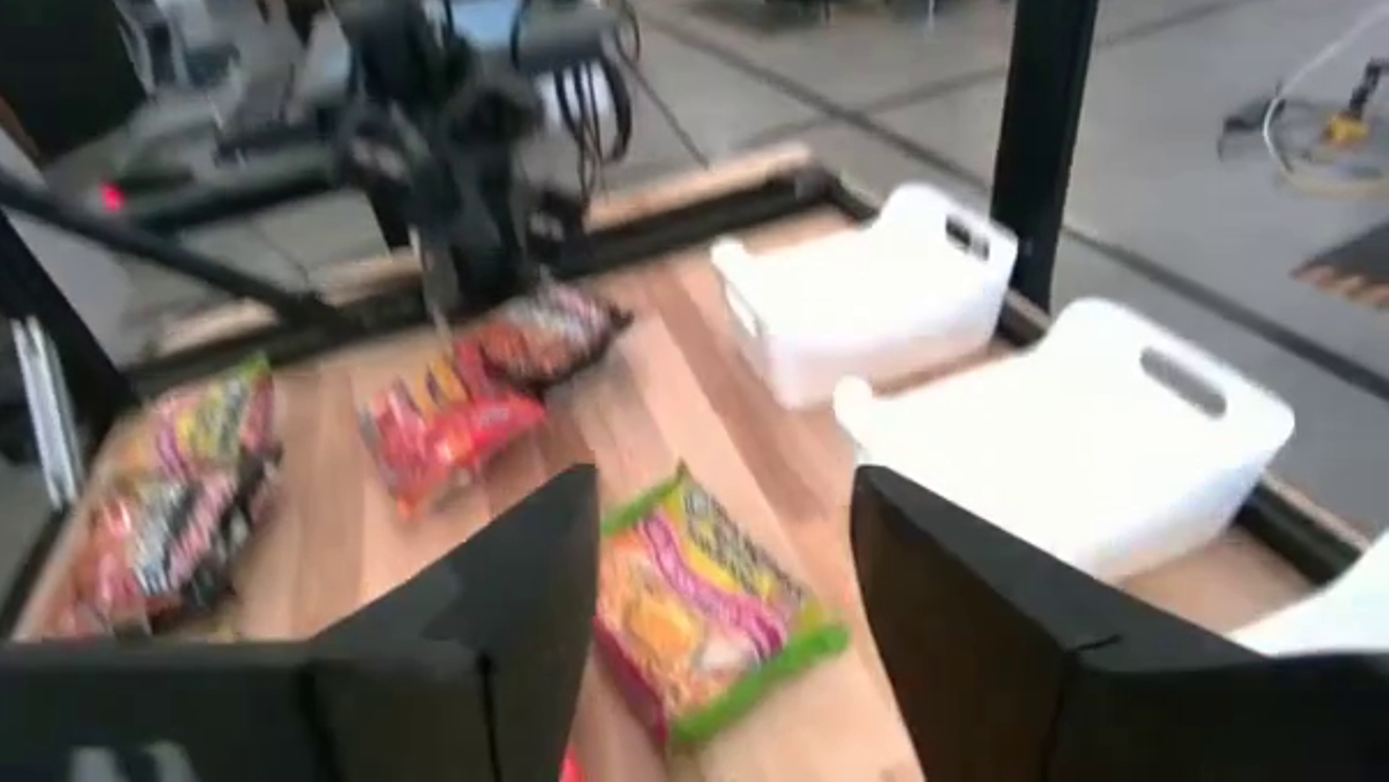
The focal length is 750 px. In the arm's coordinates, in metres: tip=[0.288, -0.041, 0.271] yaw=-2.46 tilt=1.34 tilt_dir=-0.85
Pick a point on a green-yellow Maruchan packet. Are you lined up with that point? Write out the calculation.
Green-yellow Maruchan packet: at (709, 623)
Going straight down, the gripper lands: below the image
Gap right in the image ~ -0.029 m
Gap up in the image ~ 0.158 m
Image right, in the arm's axes = (cos(yaw), sin(yaw)) = (cos(-2.46), sin(-2.46)) = (-0.777, -0.630)
Image up, in the arm's axes = (-sin(yaw), cos(yaw)) = (0.630, -0.777)
Move = gap right * image right + gap up * image up = -0.029 * (-0.777, -0.630) + 0.158 * (0.630, -0.777) = (0.122, -0.104) m
New position = tip + move = (0.288, -0.041) + (0.122, -0.104) = (0.410, -0.145) m
Distance to move = sqrt(0.122**2 + (-0.104)**2) = 0.160 m
Lined up (within 0.02 m)? 0.160 >= 0.02, so no
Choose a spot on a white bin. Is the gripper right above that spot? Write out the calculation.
White bin: at (1099, 439)
Going straight down, the gripper lands: below the image
Gap right in the image ~ 0.221 m
Gap up in the image ~ 0.285 m
Image right, in the arm's axes = (cos(yaw), sin(yaw)) = (cos(-2.46), sin(-2.46)) = (-0.777, -0.630)
Image up, in the arm's axes = (-sin(yaw), cos(yaw)) = (0.630, -0.777)
Move = gap right * image right + gap up * image up = 0.221 * (-0.777, -0.630) + 0.285 * (0.630, -0.777) = (0.008, -0.361) m
New position = tip + move = (0.288, -0.041) + (0.008, -0.361) = (0.296, -0.402) m
Distance to move = sqrt(0.008**2 + (-0.361)**2) = 0.361 m
Lined up (within 0.02 m)? 0.361 >= 0.02, so no
